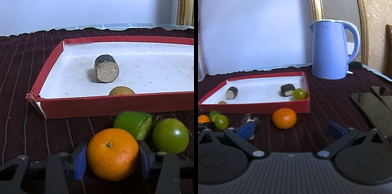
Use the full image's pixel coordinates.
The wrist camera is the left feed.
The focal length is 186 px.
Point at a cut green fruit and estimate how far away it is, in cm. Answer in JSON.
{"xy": [133, 125], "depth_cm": 16.0}
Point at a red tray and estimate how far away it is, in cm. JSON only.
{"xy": [154, 102], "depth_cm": 19.5}
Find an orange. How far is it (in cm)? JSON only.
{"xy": [112, 154], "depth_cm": 12.4}
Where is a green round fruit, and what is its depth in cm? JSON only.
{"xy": [170, 135], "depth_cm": 15.1}
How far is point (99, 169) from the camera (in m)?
0.12
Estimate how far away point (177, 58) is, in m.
0.34
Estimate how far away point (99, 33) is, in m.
0.49
